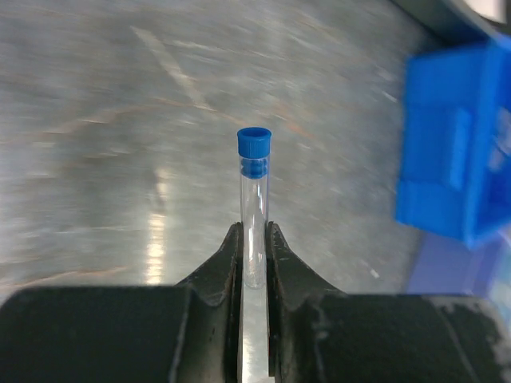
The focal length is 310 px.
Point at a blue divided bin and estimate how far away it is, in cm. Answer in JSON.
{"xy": [455, 179], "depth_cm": 30.4}
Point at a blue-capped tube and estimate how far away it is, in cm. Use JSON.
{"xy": [254, 140], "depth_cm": 11.5}
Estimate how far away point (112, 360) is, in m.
0.030
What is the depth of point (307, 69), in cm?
26.4
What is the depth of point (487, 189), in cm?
43.1
